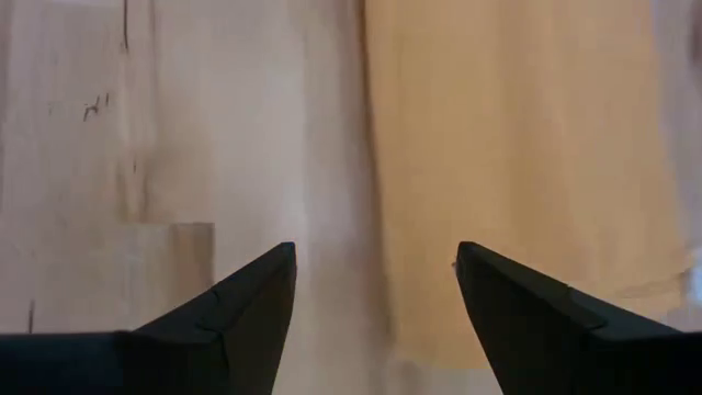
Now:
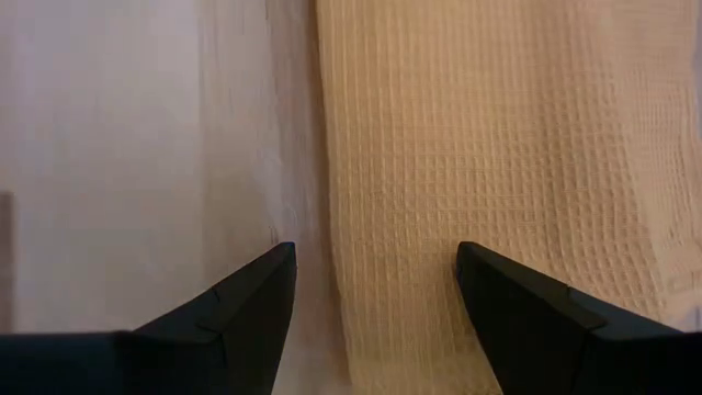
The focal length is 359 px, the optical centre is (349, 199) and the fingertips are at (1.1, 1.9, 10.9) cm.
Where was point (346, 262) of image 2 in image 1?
[391, 254]
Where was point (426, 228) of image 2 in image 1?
[438, 231]
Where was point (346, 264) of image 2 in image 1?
[391, 256]
